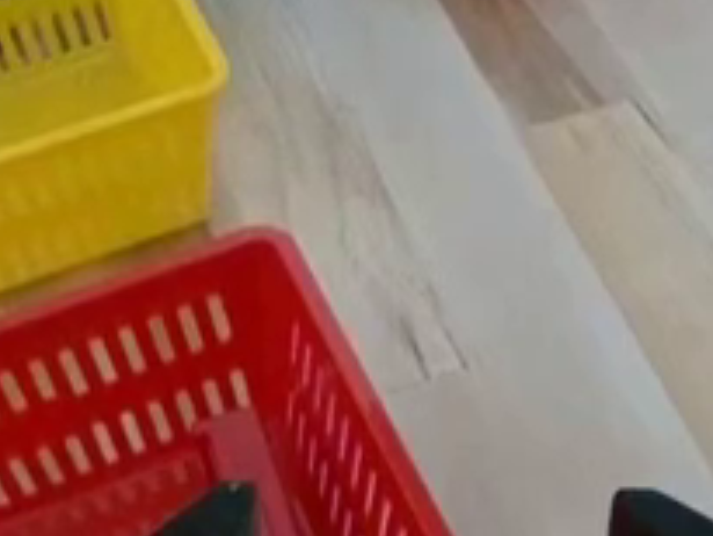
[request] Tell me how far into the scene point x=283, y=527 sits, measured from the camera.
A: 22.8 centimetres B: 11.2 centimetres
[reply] A
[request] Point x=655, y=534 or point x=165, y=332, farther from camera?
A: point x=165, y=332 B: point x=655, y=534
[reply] A
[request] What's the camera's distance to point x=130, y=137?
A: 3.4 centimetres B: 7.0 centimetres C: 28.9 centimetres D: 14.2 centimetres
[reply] C
